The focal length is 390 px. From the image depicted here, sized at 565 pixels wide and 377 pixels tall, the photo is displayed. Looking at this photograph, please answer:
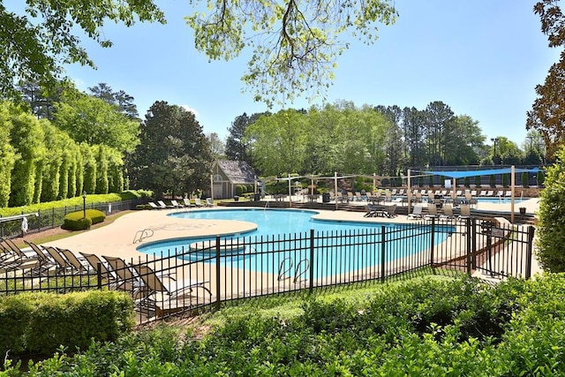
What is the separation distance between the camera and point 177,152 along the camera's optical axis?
127 ft

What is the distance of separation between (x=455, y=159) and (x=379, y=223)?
54.0m

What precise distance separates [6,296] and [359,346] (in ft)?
17.7

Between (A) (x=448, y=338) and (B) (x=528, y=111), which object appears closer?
(A) (x=448, y=338)

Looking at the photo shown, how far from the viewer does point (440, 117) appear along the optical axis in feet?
249

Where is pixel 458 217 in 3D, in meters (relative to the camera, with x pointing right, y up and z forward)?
(9.98, -1.65, 22.12)

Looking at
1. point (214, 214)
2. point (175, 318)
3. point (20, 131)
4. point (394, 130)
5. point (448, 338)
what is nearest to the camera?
point (448, 338)

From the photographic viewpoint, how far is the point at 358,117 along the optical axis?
54094 millimetres

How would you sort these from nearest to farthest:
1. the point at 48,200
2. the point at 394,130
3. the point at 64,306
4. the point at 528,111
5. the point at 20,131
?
1. the point at 64,306
2. the point at 528,111
3. the point at 20,131
4. the point at 48,200
5. the point at 394,130

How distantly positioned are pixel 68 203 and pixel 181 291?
1979 centimetres

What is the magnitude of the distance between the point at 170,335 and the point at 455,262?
9.81m

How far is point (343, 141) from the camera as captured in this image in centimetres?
5106

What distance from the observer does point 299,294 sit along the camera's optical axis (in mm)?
8266

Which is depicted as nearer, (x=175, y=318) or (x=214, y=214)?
(x=175, y=318)

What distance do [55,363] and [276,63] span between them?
9.91m

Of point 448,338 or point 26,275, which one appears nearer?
point 448,338

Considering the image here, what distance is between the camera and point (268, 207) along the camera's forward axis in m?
35.3

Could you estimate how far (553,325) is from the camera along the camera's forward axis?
2.96m

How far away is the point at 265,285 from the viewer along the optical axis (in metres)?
9.35

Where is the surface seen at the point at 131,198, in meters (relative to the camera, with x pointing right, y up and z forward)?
(-13.58, -0.88, 35.22)

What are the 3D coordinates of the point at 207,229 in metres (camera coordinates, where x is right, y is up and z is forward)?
(-3.65, -2.03, 19.12)

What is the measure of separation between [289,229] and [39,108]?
5160 centimetres

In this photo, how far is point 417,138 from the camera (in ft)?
257
